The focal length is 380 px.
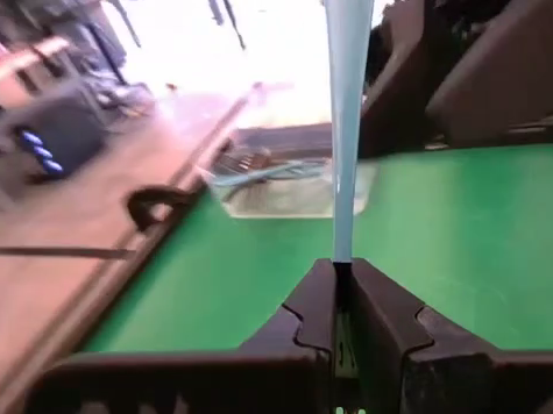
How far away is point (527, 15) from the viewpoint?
82 mm

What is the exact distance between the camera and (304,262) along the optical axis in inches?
14.82

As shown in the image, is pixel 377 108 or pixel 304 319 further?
pixel 377 108

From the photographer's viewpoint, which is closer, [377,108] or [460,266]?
[377,108]

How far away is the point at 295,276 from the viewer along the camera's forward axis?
1.198ft

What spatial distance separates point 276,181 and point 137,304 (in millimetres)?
196

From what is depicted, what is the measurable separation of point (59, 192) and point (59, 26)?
1.79 meters

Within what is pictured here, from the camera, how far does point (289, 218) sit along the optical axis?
0.44 m

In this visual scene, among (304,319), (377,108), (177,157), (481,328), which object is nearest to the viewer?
(304,319)

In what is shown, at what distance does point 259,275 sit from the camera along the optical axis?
0.38 meters

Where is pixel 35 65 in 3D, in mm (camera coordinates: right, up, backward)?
(-2047, 1207, -3381)

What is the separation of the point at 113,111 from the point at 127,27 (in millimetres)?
1136

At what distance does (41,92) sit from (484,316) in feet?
13.03

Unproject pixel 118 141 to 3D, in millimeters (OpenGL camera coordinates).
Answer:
(-1455, 608, -3615)

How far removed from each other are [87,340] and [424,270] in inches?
12.99

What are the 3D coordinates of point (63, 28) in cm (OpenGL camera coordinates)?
(-204.0, 172.0, -379.4)

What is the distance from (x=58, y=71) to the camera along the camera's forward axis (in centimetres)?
355.0

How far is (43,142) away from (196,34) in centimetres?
213.7

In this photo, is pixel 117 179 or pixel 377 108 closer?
pixel 377 108

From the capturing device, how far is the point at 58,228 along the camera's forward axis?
2596 millimetres

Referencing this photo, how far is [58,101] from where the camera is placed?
10.529ft

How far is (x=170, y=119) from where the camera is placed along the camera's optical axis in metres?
3.63

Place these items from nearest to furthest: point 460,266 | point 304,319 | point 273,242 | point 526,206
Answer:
point 304,319, point 460,266, point 526,206, point 273,242
